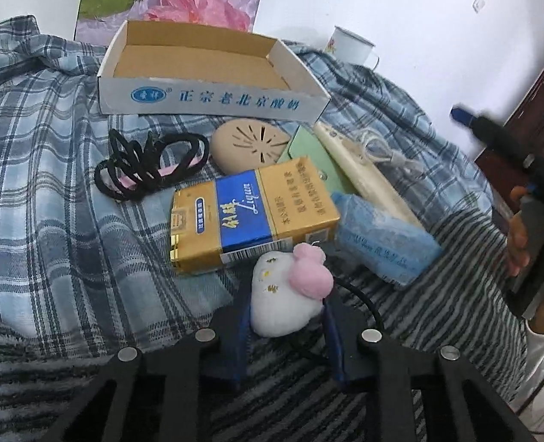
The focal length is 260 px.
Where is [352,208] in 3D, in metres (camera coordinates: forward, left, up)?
(0.155, -0.049, 0.007)

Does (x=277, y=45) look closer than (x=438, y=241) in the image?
No

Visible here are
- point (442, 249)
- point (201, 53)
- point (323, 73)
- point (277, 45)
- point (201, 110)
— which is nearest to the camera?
point (442, 249)

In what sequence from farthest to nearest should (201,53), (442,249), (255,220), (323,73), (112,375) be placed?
1. (323,73)
2. (201,53)
3. (442,249)
4. (255,220)
5. (112,375)

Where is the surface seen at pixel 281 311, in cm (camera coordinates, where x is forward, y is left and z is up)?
(9.2, -0.3, -3.3)

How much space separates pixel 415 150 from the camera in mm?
320

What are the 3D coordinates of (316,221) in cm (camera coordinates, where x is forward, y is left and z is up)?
(12.5, -2.1, 0.0)

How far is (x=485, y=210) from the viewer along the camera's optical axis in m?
0.285

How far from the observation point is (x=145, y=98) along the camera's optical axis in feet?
0.628

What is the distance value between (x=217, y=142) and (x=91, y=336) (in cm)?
15.5

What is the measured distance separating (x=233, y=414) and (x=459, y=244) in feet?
0.751

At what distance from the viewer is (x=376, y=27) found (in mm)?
569

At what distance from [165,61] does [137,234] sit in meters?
0.250

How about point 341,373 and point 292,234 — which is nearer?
point 341,373

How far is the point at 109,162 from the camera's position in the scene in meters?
0.134

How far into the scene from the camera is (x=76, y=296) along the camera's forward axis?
99 millimetres

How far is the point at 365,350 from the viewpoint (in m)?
0.070

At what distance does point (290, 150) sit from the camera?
0.194 metres

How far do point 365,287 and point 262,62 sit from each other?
0.355m

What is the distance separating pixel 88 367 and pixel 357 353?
0.355 feet

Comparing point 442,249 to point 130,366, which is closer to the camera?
point 130,366

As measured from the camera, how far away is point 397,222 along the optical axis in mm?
157

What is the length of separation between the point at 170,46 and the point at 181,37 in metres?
0.019
